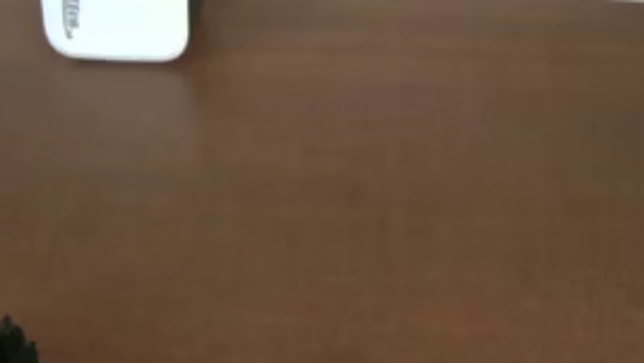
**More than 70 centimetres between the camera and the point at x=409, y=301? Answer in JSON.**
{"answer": false}

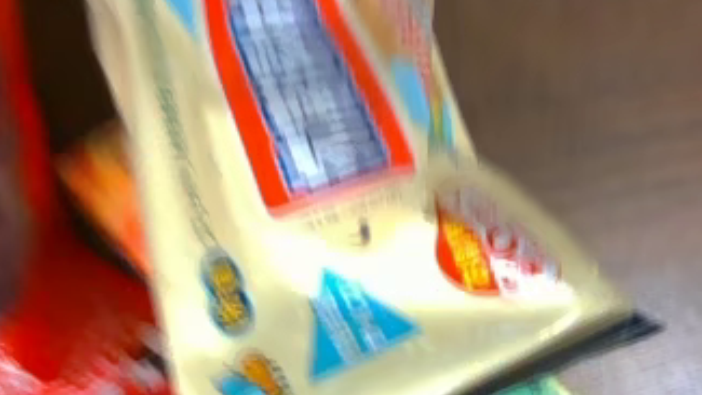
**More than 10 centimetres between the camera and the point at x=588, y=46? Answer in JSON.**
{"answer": true}

